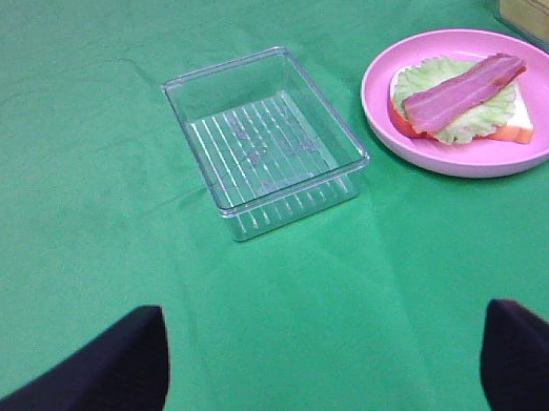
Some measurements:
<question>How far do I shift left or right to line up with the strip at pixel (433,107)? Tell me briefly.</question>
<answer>11.2 cm to the right, approximately.</answer>
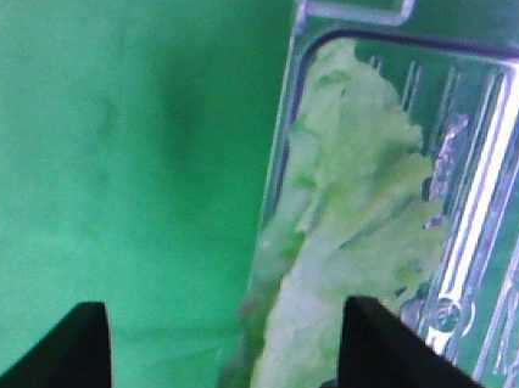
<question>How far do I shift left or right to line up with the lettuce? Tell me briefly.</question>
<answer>3.5 cm to the right, approximately.</answer>
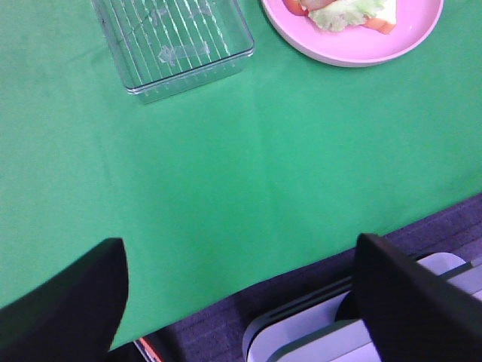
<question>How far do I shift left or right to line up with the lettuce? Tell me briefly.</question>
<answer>11.5 cm to the right, approximately.</answer>
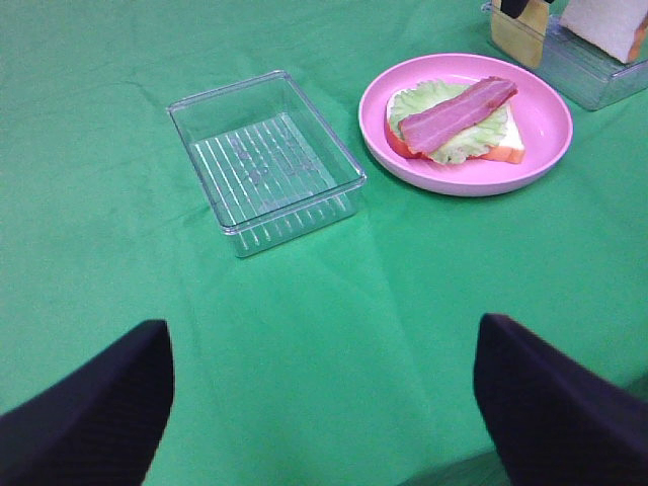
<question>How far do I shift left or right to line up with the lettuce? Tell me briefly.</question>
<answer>15.4 cm to the right, approximately.</answer>
